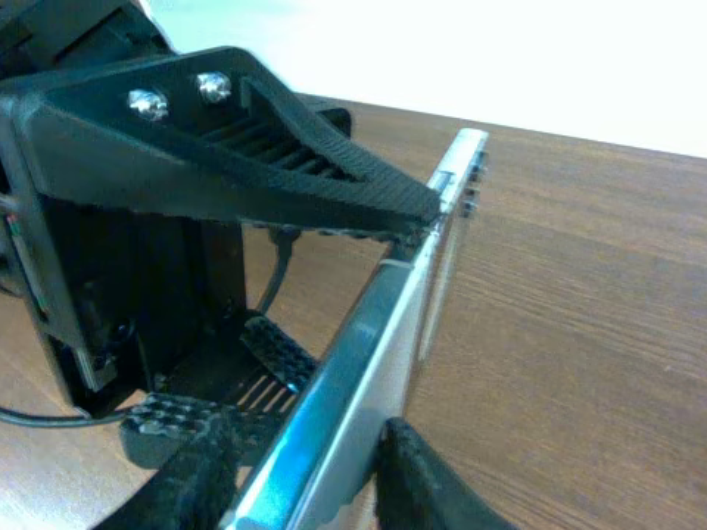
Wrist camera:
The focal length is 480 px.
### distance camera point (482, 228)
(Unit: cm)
48.5 centimetres

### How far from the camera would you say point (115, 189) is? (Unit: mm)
92 millimetres

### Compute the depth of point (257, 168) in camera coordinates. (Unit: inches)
3.6 inches

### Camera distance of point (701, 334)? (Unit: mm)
379 millimetres

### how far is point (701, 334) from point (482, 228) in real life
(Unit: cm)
19.1 centimetres

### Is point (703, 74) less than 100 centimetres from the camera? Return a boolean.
True

